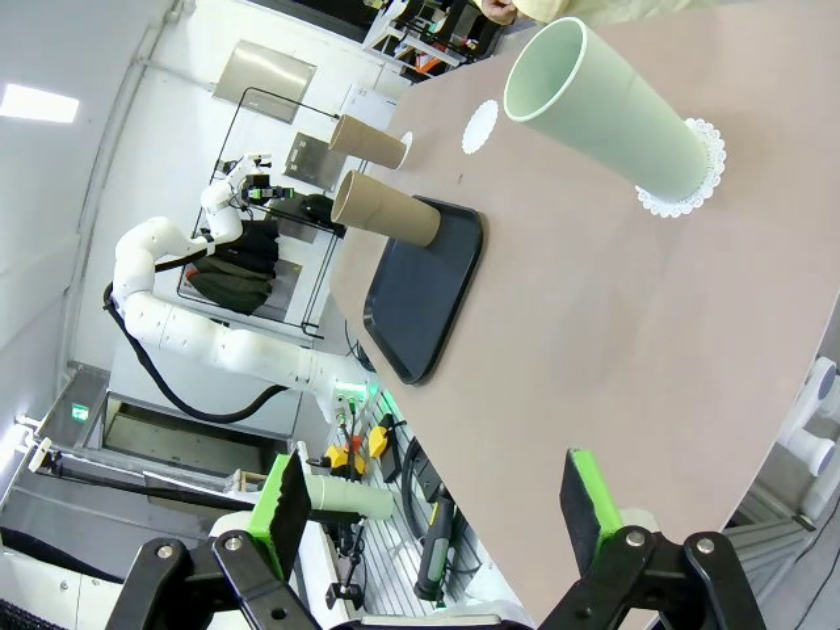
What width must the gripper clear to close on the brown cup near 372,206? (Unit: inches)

2.8 inches

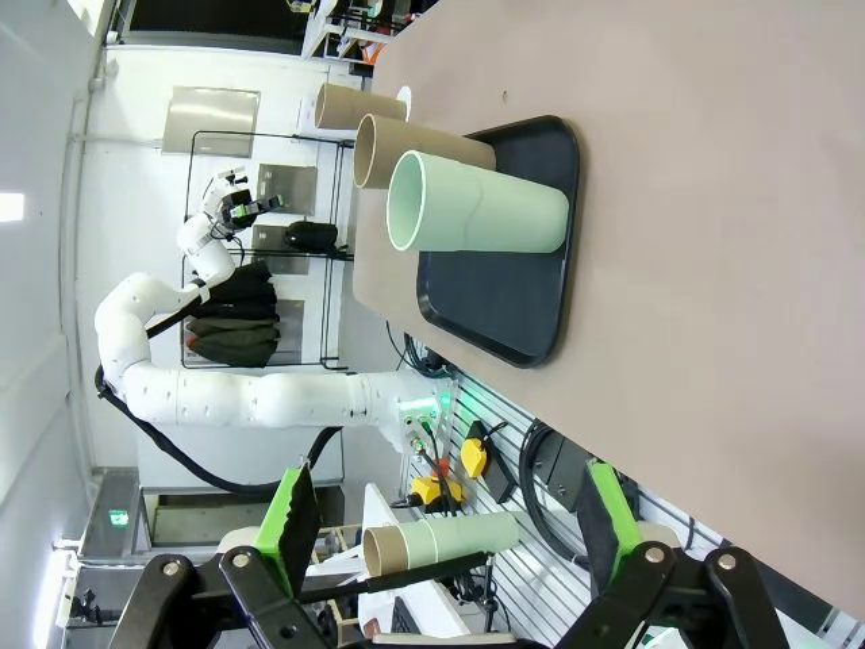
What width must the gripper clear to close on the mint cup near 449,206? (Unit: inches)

2.9 inches

